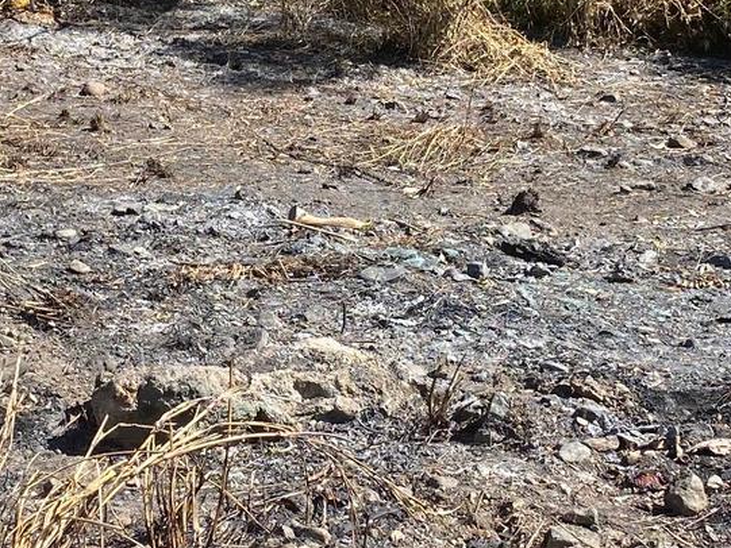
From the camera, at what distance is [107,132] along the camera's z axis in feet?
18.2

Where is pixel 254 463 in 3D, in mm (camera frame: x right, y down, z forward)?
(-216, 372, 3044)

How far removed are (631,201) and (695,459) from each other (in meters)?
1.93

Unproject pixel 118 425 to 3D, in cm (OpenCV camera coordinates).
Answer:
(-47, 29, 300)

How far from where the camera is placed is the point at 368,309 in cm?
389

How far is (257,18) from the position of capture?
7.28m

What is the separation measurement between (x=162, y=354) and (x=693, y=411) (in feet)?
4.04

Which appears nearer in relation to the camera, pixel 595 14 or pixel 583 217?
pixel 583 217

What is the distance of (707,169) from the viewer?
209 inches

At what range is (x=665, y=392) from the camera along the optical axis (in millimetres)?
3436

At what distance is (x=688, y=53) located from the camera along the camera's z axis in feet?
22.9

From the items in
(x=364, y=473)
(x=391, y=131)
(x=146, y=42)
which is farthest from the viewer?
(x=146, y=42)

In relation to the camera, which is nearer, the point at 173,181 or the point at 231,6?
the point at 173,181

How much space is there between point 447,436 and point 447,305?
794 millimetres

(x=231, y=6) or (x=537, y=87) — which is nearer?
(x=537, y=87)

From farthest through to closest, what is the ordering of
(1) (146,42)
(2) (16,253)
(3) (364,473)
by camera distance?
(1) (146,42), (2) (16,253), (3) (364,473)

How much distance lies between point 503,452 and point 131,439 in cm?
75

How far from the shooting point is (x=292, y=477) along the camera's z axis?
3.00 meters

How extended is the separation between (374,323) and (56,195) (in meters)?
1.46

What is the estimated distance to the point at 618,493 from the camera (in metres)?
3.02

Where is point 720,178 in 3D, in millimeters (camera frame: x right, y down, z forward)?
(1212, -327, 5201)

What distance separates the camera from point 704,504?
295 cm

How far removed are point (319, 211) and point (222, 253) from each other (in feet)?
1.62
